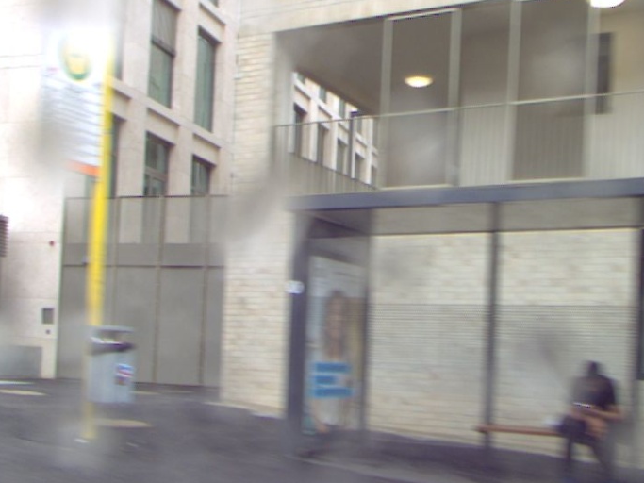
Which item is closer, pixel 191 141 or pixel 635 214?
pixel 635 214

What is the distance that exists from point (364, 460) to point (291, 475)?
5.72ft

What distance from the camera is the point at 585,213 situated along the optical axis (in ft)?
27.2

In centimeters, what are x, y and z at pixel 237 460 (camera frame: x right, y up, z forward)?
(-77, -191, 828)

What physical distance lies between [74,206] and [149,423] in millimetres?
12283

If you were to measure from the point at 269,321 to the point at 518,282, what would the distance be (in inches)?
142

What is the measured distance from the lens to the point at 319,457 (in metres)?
9.28

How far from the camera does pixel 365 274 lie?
10.3 m

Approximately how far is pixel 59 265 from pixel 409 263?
459 inches

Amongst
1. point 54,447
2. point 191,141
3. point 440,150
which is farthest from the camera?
point 191,141

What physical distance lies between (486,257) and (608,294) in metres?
1.58

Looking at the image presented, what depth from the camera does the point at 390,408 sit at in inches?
477

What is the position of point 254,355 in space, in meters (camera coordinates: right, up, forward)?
(-0.97, -1.58, 13.21)

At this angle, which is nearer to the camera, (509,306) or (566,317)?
(566,317)

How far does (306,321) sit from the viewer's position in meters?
9.07

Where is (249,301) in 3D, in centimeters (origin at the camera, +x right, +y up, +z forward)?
(-104, -83, 1334)

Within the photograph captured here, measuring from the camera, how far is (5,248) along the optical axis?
68.8 ft

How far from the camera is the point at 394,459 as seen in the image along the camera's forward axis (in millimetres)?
9693

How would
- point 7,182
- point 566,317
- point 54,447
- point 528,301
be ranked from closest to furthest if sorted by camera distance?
1. point 54,447
2. point 566,317
3. point 528,301
4. point 7,182

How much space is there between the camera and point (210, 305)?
1996 centimetres

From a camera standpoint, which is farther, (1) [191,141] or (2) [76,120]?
(1) [191,141]

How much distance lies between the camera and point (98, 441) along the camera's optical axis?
8665 millimetres

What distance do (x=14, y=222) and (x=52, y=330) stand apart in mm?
2669
